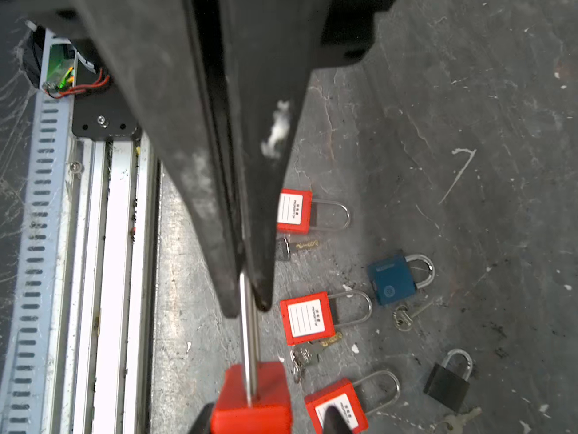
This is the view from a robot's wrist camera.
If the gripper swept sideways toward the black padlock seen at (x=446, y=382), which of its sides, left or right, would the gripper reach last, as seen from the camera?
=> Right
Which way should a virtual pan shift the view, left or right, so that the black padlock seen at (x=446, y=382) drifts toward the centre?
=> Right
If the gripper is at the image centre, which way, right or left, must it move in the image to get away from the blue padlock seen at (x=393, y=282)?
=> Left
